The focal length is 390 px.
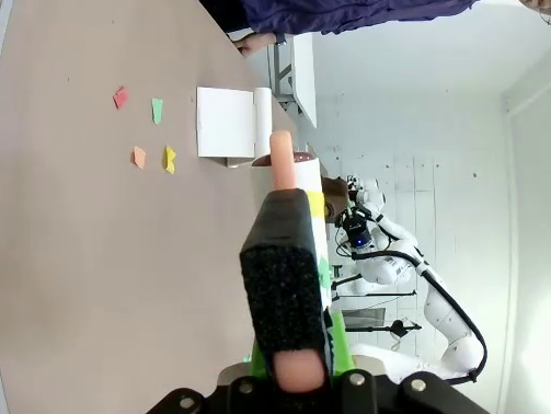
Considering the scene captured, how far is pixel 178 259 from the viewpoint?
47.9cm

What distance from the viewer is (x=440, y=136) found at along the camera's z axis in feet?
12.261

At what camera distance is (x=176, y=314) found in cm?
46.7

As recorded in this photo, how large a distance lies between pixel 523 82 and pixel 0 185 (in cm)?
383.4

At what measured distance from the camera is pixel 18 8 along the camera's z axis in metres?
0.223

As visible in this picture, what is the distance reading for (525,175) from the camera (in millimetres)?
3150

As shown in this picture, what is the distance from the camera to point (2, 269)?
220mm

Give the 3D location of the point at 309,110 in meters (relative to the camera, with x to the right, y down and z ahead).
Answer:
(0.154, -0.448, 1.783)

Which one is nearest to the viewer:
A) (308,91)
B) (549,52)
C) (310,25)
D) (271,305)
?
(271,305)

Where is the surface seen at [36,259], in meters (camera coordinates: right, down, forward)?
(-0.176, 0.035, 0.253)

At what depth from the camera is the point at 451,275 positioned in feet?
12.077

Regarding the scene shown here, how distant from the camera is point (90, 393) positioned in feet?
0.956

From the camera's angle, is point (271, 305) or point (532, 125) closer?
point (271, 305)

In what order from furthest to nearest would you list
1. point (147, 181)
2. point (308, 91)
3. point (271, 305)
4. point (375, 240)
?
point (308, 91)
point (375, 240)
point (147, 181)
point (271, 305)

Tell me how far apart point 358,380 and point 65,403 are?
0.272 metres

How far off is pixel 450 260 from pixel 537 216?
1.032m

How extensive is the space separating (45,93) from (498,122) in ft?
13.691

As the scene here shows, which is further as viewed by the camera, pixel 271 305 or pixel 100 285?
pixel 100 285

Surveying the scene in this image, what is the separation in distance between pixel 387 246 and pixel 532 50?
2477mm

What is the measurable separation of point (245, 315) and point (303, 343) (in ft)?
2.191

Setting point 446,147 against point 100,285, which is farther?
point 446,147

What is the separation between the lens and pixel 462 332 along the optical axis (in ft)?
3.579

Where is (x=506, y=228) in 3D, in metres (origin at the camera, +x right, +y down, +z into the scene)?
(2.321, 0.179, 3.514)
